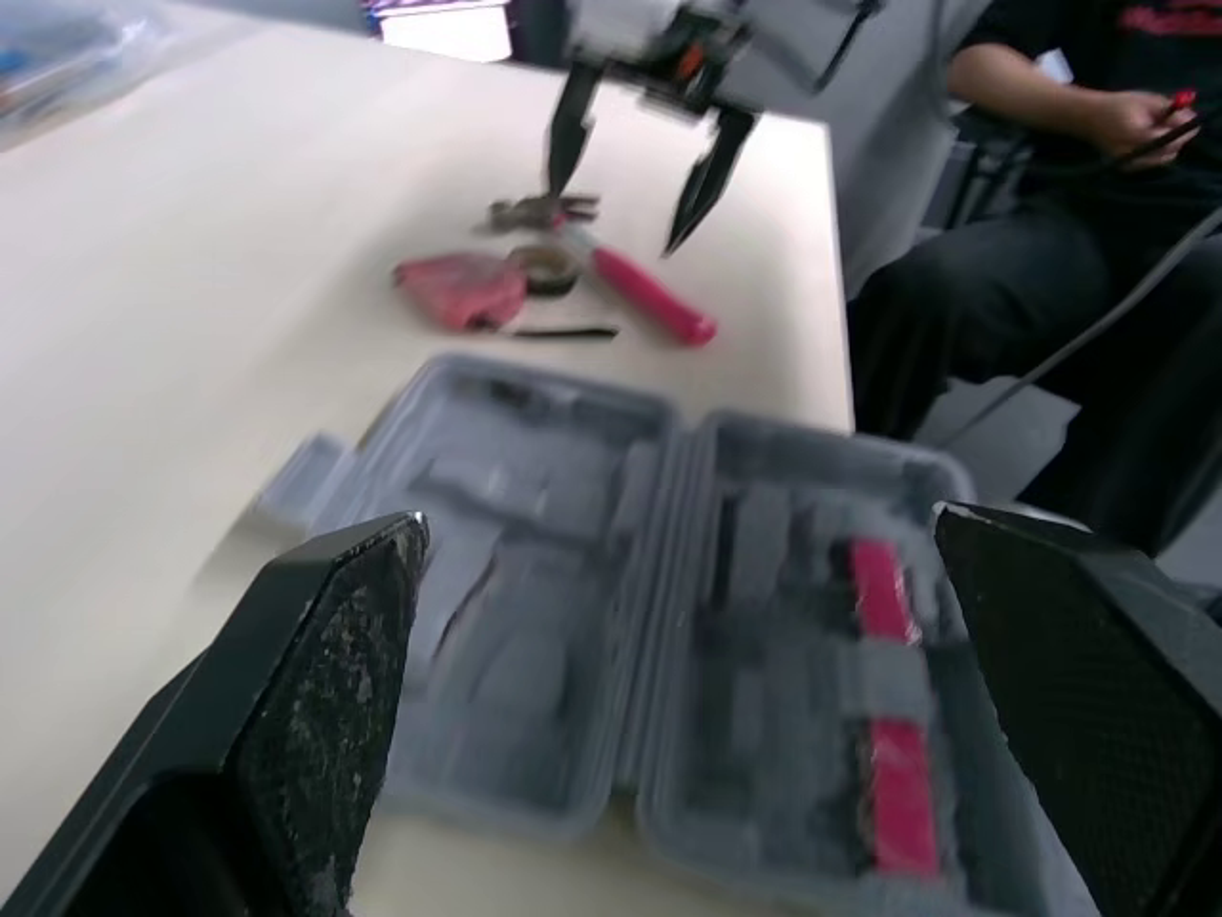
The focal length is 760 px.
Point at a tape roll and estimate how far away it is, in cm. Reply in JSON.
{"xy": [548, 268], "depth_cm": 44.6}
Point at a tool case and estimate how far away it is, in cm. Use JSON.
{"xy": [707, 621], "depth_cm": 25.5}
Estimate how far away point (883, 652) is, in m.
0.250
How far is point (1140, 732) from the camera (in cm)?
6.4
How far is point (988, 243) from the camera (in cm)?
84.7
